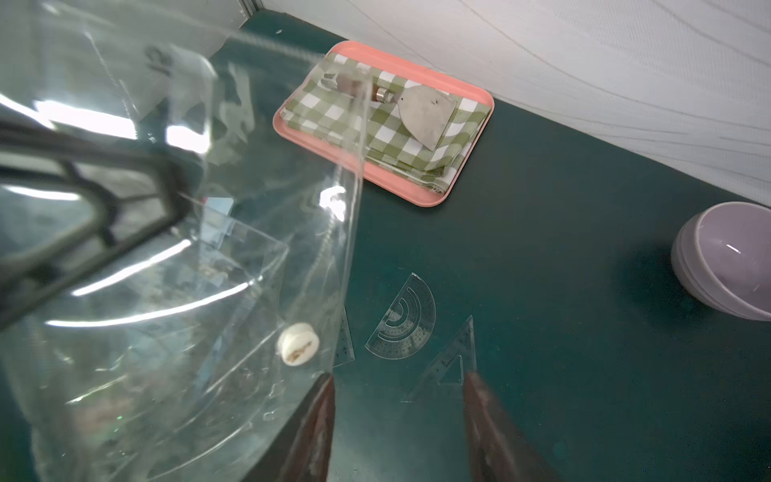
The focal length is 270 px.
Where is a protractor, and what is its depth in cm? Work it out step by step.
Position in the image: (404, 325)
Opposite edges: (388, 310), (429, 337)
Apparent size = sqrt((429 - 388)^2 + (337 - 310)^2) = 49 px
True size: about 5.8 cm
Distance = focal length * true size / apparent size = 270 * 5.8 / 49 = 32.0 cm
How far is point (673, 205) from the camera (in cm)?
36.8
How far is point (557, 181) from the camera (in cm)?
39.0
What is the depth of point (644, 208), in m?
0.37
